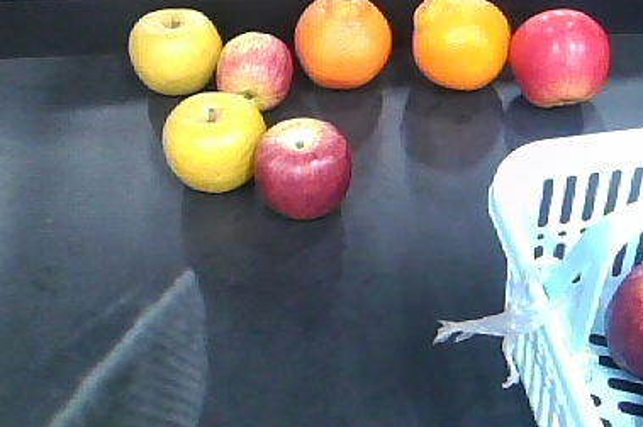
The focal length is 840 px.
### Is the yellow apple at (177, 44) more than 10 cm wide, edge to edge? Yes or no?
no

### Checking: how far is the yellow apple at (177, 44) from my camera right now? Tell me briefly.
74.6 cm or so.

